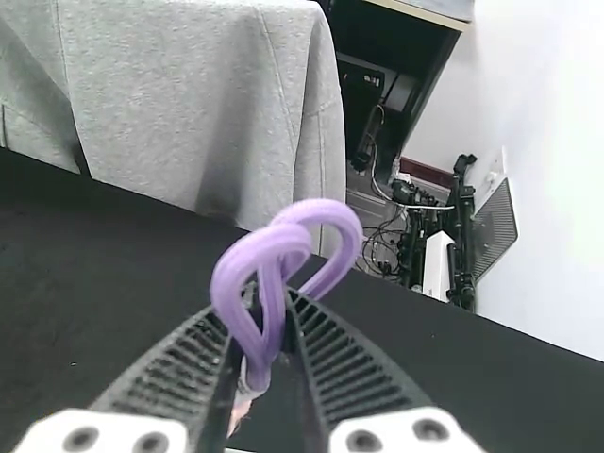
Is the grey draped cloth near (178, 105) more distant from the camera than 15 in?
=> yes
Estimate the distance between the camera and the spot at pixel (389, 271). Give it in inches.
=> The distance from the camera to the spot at pixel (389, 271) is 59.6 in.
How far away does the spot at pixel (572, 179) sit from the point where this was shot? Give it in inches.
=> The photo places the spot at pixel (572, 179) at a depth of 39.6 in.
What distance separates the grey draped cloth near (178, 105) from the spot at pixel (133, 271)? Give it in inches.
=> The actual distance between the grey draped cloth near (178, 105) and the spot at pixel (133, 271) is close to 8.1 in.
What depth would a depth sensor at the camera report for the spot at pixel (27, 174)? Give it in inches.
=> From the look of it, the spot at pixel (27, 174) is 21.8 in from the camera.
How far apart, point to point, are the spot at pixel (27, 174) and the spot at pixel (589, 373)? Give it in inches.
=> Taking depth into account, the spot at pixel (27, 174) and the spot at pixel (589, 373) are 28.4 in apart.
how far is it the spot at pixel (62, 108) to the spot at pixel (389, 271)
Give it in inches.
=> The Euclidean distance from the spot at pixel (62, 108) to the spot at pixel (389, 271) measures 47.2 in.
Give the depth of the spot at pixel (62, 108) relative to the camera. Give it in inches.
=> The estimated depth of the spot at pixel (62, 108) from the camera is 21.3 in.
